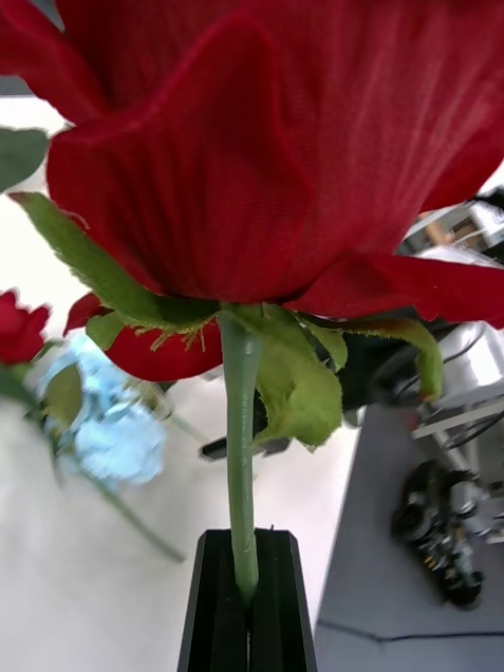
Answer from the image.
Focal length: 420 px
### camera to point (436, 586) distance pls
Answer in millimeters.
about 2157 millimeters

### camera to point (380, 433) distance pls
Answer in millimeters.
about 2471 millimeters

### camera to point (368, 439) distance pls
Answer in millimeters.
about 2324 millimeters

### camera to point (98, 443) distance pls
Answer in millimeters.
about 327 millimeters

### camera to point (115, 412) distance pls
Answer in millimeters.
about 326 millimeters

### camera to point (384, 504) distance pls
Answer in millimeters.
about 2143 millimeters

